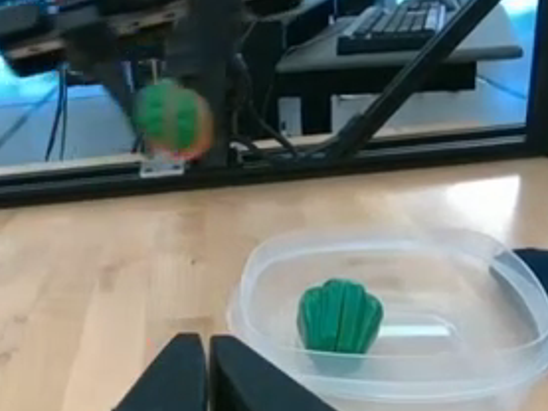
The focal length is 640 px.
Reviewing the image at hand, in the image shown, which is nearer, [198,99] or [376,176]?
[198,99]

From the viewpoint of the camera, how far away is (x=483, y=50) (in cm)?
97.4

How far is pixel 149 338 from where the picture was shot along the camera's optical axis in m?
0.433

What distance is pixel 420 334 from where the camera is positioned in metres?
0.425

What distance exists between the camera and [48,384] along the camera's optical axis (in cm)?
38.4

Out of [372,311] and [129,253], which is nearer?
[372,311]

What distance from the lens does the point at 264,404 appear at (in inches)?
3.09

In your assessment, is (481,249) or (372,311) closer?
(372,311)

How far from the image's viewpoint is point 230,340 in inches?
4.12

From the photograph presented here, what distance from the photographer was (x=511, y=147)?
29.66 inches

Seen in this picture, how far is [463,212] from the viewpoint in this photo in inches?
24.44

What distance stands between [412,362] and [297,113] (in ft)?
2.595

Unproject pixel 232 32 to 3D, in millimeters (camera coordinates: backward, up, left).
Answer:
(-363, 95, 24)

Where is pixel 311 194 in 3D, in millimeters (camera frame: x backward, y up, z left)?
(-683, 10, -35)

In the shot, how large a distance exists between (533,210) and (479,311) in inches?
7.93

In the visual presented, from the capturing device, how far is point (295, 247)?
0.456 metres

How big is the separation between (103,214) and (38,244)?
87 mm

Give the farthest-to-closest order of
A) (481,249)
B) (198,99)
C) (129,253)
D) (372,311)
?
(129,253) → (481,249) → (372,311) → (198,99)

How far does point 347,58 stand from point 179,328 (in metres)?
0.691

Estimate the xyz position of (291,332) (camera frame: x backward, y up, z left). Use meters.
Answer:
(-0.429, -0.085, -0.011)

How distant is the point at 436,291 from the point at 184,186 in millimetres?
338

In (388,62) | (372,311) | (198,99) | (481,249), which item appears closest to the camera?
(198,99)

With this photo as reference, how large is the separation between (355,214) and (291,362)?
309mm
